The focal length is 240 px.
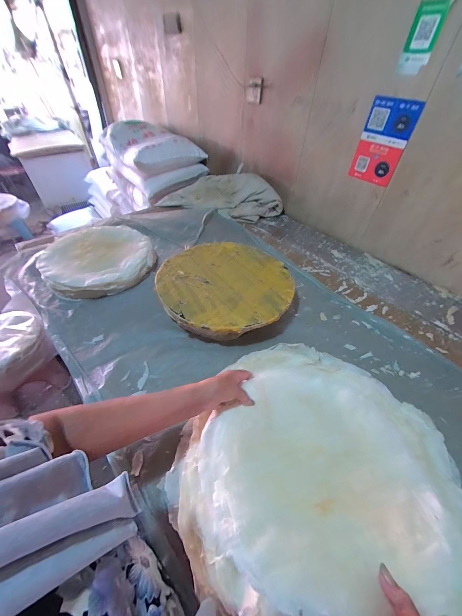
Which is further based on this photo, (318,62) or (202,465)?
(318,62)

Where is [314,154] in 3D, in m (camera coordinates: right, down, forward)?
(0.352, -0.650, 1.034)

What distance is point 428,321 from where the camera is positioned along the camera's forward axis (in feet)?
2.548

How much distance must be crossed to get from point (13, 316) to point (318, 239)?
156.1cm

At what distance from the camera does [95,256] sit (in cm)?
87.4

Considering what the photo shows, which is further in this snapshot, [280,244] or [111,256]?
[280,244]

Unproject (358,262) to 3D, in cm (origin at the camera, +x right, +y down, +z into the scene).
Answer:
(53.1, -19.0, 101.6)

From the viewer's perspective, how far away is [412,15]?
669mm

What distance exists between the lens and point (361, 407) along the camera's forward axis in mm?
508

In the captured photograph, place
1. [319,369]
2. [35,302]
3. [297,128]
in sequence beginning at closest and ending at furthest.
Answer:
[319,369] < [35,302] < [297,128]

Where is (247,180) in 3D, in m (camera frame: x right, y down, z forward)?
(0.087, -0.678, 1.300)

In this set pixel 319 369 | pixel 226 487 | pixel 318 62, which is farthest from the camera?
pixel 318 62

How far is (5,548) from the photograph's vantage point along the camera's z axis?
148 mm

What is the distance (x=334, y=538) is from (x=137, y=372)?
1.618 feet

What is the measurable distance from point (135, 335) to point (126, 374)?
13.1cm

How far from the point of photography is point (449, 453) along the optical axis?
0.492 metres

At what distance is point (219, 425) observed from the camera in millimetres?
453

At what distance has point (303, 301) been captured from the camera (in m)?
0.818

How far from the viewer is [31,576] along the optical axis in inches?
6.02

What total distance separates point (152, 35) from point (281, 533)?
98.34 inches

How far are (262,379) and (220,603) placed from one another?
12.80 inches

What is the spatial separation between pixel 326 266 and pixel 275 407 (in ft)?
2.190
